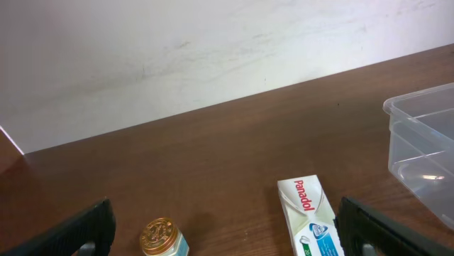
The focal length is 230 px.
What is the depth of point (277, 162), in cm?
37.5
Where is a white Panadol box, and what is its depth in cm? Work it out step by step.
Location: (308, 210)
Edge pixels: (287, 224), (333, 212)
Span in pixels = √((333 − 287)² + (224 − 212)²) = 48 px
True span ≈ 4.9 cm
Distance = focal length × true span ÷ span in pixels = 230 × 4.9 ÷ 48 = 23.5 cm
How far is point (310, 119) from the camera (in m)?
0.462
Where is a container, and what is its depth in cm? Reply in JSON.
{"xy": [420, 110], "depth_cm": 27.7}
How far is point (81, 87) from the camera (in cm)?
58.9
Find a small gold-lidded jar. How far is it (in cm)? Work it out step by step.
Location: (163, 242)
Edge pixels: (140, 236), (182, 236)
Span in pixels = 182 − 140 = 42 px
True span ≈ 4.4 cm
Distance = focal length × true span ÷ span in pixels = 230 × 4.4 ÷ 42 = 24.1 cm
